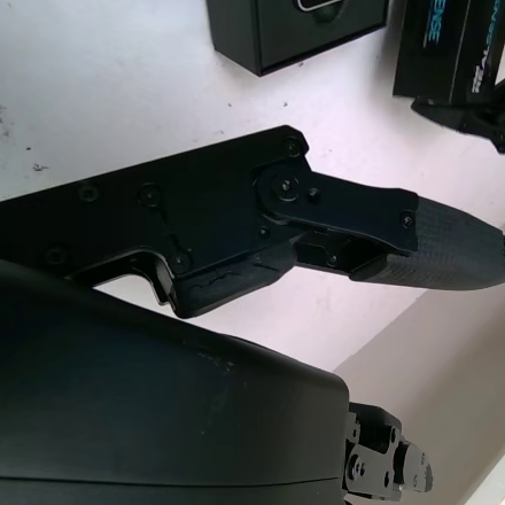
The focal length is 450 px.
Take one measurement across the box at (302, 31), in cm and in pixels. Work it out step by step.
True span ≈ 8.5 cm
Opposite edges: (211, 31), (372, 31)
Span in pixels = 372 − 211 = 161 px
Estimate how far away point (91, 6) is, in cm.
17.8
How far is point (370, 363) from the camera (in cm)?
78.2
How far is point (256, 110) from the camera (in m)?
0.272
